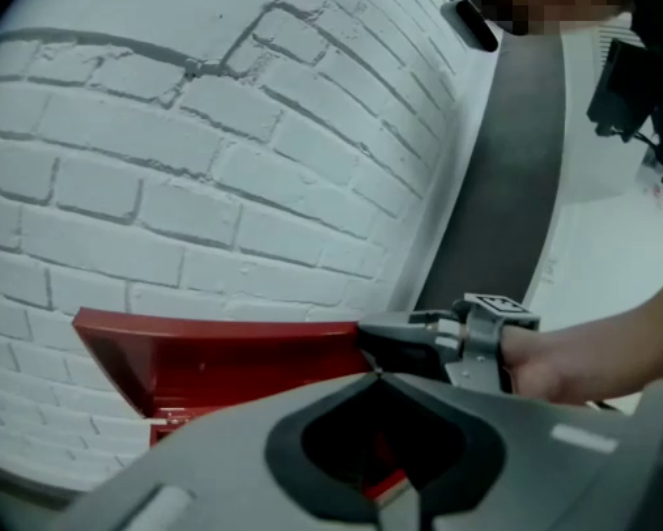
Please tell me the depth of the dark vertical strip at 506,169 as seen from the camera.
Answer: About 287 mm.
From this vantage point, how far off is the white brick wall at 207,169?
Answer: About 198 mm.
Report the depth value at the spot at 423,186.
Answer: About 356 mm.
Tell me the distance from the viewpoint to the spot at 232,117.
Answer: About 189 mm.
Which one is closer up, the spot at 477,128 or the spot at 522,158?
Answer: The spot at 522,158.
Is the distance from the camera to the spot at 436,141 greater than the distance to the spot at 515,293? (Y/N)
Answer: Y.
